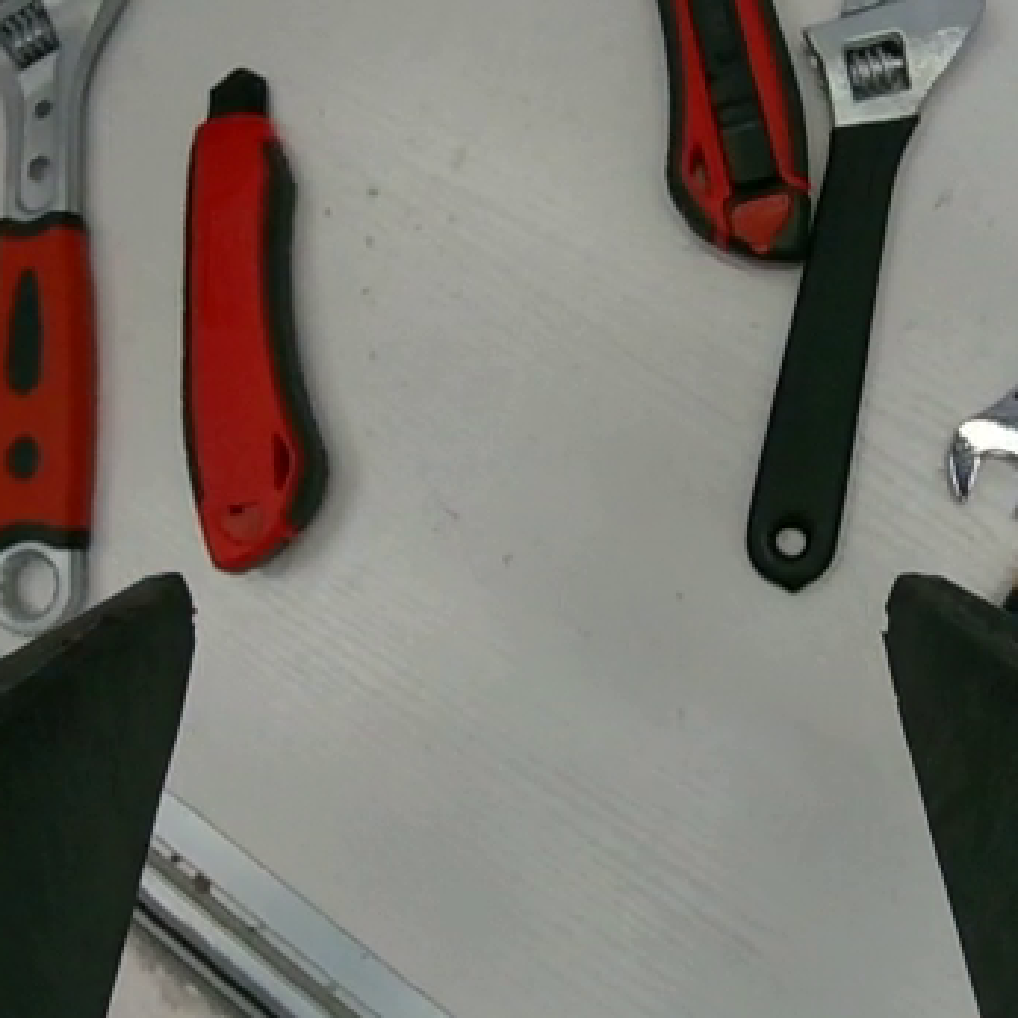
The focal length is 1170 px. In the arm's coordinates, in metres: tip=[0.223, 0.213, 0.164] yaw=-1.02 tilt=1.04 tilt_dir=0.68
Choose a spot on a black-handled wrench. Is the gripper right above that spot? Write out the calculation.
Black-handled wrench: at (818, 346)
Going straight down, the gripper lands at: (683, 627)
Gap right in the image ≈ 0.041 m
Gap up in the image ≈ 0.076 m
Image right, in the arm's axes = (cos(yaw), sin(yaw)) = (cos(-1.02), sin(-1.02)) = (0.523, -0.852)
Image up, in the arm's axes = (-sin(yaw), cos(yaw)) = (0.852, 0.523)
Move = gap right * image right + gap up * image up = 0.041 * (0.523, -0.852) + 0.076 * (0.852, 0.523) = (0.086, 0.005) m
New position = tip + move = (0.223, 0.213) + (0.086, 0.005) = (0.309, 0.218) m
Distance to move = sqrt(0.086^2 + 0.005^2) = 0.086 m
Lined up (within 0.02 m)? 0.086 >= 0.02, so no
